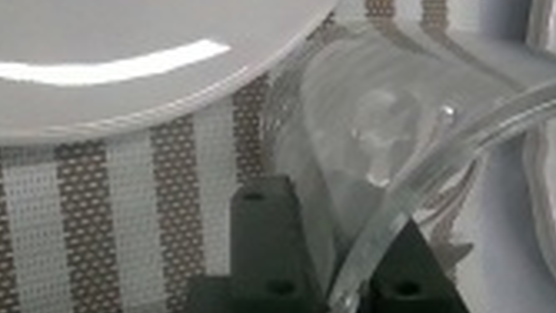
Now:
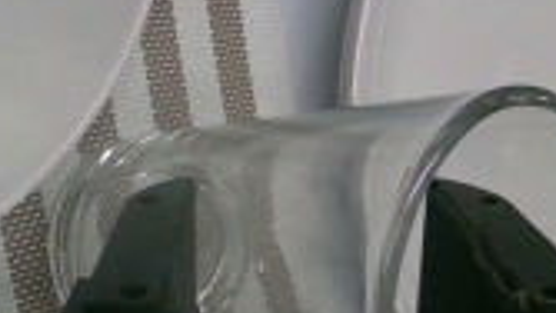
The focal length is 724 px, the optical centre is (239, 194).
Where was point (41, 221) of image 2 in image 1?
[264, 97]
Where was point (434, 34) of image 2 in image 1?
out of view
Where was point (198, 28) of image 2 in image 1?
out of view
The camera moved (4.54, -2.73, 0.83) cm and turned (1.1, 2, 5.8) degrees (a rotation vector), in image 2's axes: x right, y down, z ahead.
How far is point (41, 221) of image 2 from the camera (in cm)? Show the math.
In image 1: (264, 97)
Lens distortion: small
Corrected for the turn = (264, 97) rotated by (-1.1, -2, -5.8) degrees = (230, 110)
Parallax in x = 230 − 41 = 189 px
Pixels from centre = 230 − 239 = -9 px
Depth = (focal length × move right − pixels from centre × move ahead) / parallax = (724 × 4.54 − (-9) × 0.83) / 189 = (3286.96 − (-7.47)) / 189 = 3294.43 / 189 = 17.4 cm
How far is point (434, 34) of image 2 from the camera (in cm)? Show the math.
In image 1: out of view, so can't triangulate
Estimated depth ≈ 24.8 cm
